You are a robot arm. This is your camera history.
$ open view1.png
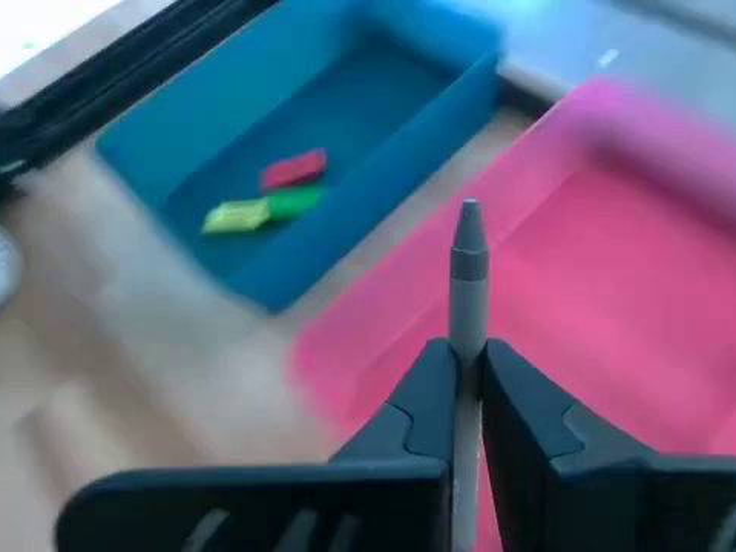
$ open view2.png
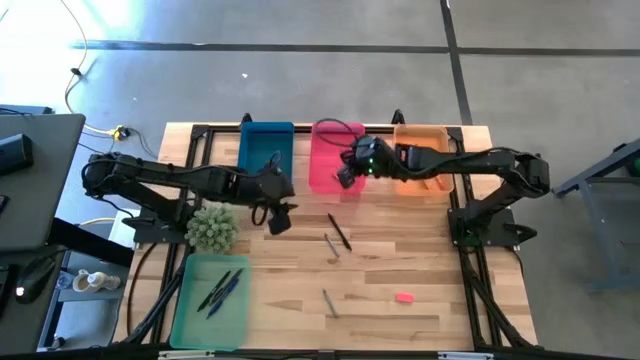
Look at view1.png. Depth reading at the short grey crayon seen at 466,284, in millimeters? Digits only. 93
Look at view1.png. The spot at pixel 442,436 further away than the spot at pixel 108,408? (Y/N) N
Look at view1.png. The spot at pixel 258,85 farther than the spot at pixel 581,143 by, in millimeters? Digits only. 102
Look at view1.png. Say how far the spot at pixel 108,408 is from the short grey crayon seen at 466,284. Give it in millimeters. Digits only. 329
